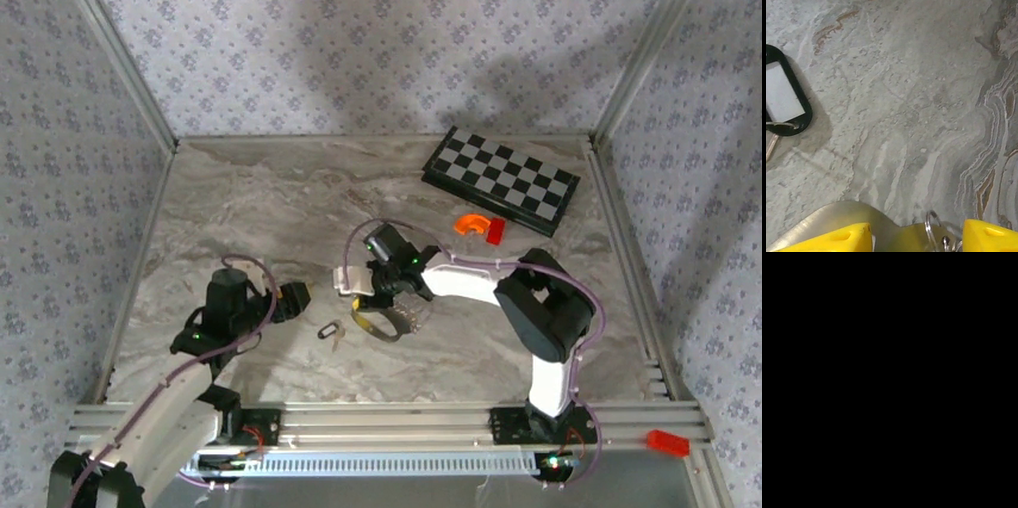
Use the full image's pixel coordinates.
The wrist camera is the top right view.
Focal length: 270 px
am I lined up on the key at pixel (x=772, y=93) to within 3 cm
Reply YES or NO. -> NO
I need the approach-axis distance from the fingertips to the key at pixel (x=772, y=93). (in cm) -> Roughly 5.0 cm
